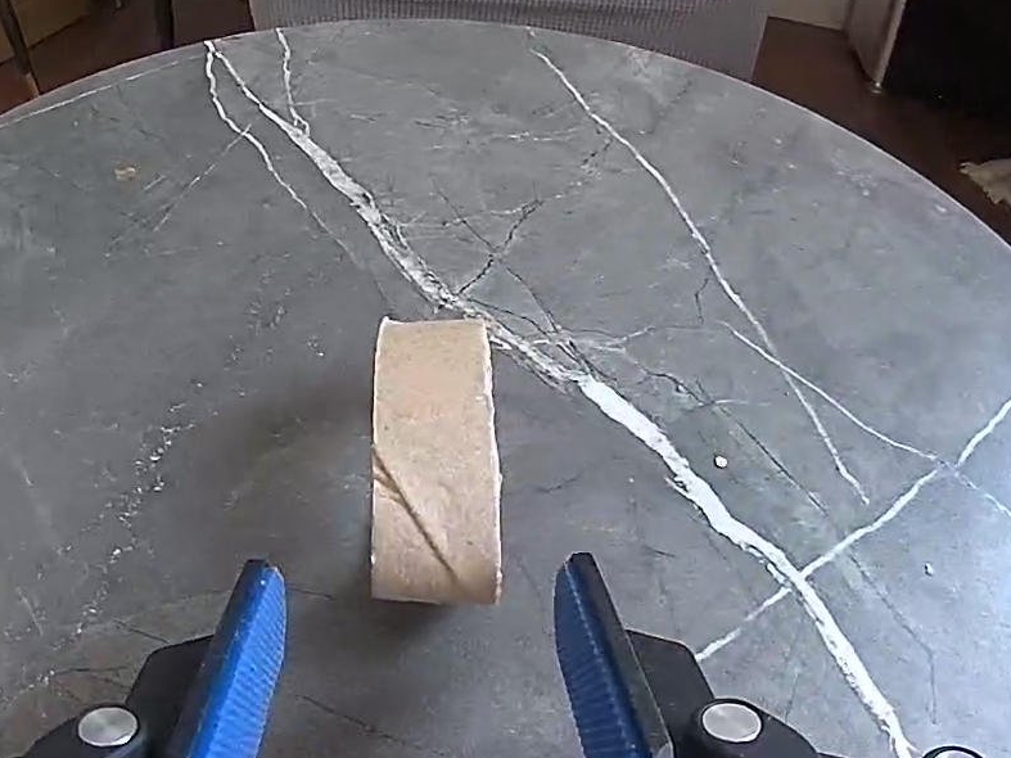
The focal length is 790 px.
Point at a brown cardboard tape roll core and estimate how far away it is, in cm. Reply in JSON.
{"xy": [436, 479], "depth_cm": 12.5}
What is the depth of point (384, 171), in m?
0.234
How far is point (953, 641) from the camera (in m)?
0.131
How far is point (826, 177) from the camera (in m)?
0.229
